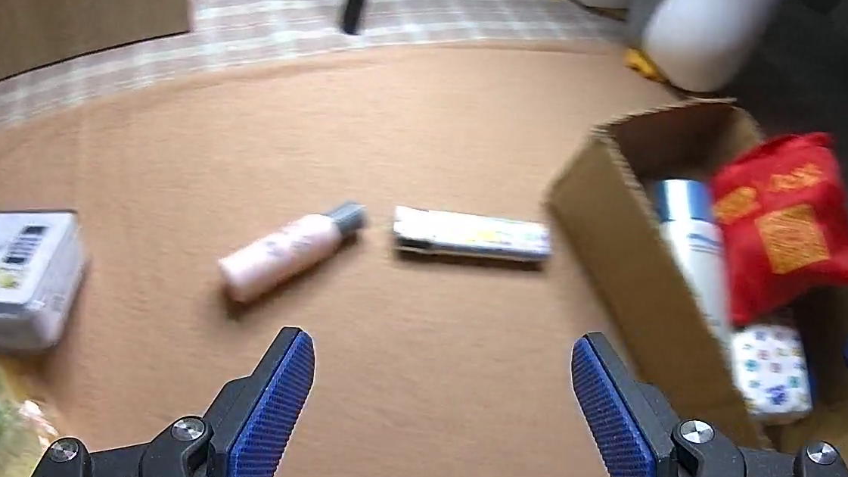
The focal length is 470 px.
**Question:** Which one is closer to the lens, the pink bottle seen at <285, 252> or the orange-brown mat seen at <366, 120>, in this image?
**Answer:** the pink bottle

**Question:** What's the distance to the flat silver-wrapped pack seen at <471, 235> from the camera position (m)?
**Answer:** roughly 0.237m

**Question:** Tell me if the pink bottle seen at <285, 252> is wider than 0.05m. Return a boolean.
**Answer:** false

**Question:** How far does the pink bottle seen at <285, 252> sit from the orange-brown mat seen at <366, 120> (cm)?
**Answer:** roughly 10.6cm

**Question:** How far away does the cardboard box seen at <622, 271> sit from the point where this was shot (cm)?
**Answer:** roughly 22.7cm

